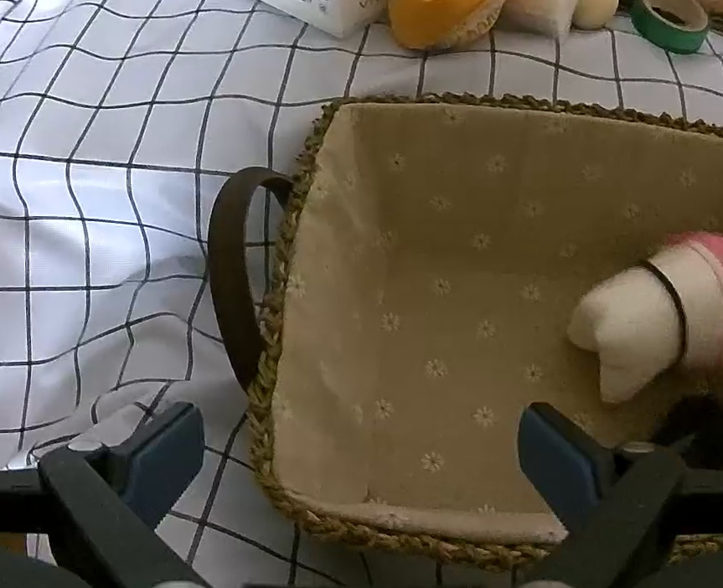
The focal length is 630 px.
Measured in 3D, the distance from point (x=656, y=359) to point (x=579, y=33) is 18 centimeters.
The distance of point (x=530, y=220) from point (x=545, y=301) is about 4 centimeters.
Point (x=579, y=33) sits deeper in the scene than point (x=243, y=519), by 9 centimeters.
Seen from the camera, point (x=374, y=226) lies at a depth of 29 centimeters.
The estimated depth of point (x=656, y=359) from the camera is 23 centimeters.
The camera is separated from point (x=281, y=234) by 23 centimeters.
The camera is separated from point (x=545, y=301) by 30 centimeters.
